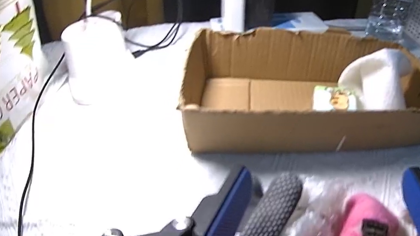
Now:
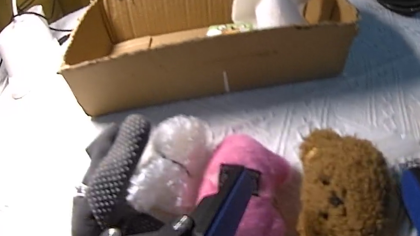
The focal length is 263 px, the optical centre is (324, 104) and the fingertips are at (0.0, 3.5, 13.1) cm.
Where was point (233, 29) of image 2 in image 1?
[343, 96]
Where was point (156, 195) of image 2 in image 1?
out of view
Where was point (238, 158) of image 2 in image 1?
[373, 215]
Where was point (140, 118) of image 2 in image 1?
[291, 177]
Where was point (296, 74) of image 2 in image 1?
[393, 143]
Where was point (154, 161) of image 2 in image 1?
[306, 215]
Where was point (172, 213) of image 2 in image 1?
out of view
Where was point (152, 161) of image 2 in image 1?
[303, 215]
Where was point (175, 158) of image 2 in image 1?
[323, 213]
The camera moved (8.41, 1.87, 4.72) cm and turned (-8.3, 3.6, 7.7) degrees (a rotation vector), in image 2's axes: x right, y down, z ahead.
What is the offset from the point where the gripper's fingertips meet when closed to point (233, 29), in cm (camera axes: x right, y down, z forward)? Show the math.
In image 1: (343, 96)
Lens distortion: significant, but it mostly cancels in the depth
With the camera's turn undone = (343, 96) rotated by (8.3, -3.6, -7.7) degrees = (323, 56)
Shift in x = 323 - 233 = 90 px
Pixels from centre = 323 - 324 = -1 px
Depth = (focal length * move right - pixels from centre * move ahead) / shift = (263 * 8.41 - (-1) * 4.72) / 90 = (2211.83 - (-4.72)) / 90 = 2216.55 / 90 = 24.6 cm
Right of the camera: about -9.1 cm
Down from the camera: about -7.5 cm
Offset = (right, down, depth) - fingertips = (-9.1, -7.5, 24.6) - (0.0, 3.5, 13.1) = (-9.1, -11.0, 11.5) cm
If I closed now, would that point be between the fingertips? no
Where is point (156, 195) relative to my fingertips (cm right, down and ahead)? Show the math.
In image 1: out of view, so can't triangulate
Estimated depth: about 11.9 cm
Right of the camera: about -9.4 cm
Down from the camera: about 5.1 cm
Offset = (right, down, depth) - fingertips = (-9.4, 5.1, 11.9) - (0.0, 3.5, 13.1) = (-9.4, 1.6, -1.2) cm
If I closed now, would that point be between the fingertips? no
